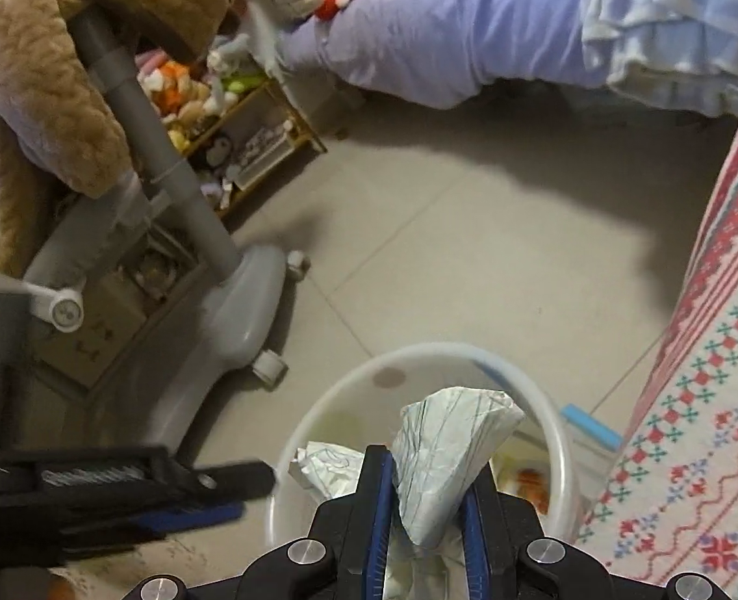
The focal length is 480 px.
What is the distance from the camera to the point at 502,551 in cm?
6.4

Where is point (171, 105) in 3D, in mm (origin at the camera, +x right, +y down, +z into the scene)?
(-638, -615, 1358)

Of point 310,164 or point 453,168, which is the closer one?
point 453,168

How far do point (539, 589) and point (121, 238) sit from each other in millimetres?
925

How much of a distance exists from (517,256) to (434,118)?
0.67 m

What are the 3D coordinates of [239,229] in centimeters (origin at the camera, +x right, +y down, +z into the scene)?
(-43.2, -23.4, 155.7)

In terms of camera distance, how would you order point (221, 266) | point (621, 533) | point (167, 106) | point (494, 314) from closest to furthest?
1. point (621, 533)
2. point (494, 314)
3. point (221, 266)
4. point (167, 106)

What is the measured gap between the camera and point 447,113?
4.077 ft

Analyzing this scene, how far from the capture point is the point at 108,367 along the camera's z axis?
145.9 centimetres

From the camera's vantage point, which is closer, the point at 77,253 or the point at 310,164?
the point at 77,253

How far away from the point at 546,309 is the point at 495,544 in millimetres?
638

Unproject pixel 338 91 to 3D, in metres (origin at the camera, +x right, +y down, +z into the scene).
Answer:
(-0.117, -0.715, 1.560)

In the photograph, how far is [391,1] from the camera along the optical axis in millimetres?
862

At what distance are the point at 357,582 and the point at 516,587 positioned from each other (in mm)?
23

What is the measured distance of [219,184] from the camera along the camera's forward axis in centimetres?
153.6

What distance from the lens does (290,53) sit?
1.39 meters

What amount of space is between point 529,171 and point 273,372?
2.029ft

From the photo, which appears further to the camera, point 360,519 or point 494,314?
point 494,314

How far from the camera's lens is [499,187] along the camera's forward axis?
2.938 feet

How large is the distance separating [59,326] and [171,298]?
0.80 m

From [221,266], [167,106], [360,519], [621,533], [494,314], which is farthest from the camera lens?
[167,106]

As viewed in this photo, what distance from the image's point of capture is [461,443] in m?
0.09

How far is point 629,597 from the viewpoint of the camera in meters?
0.05
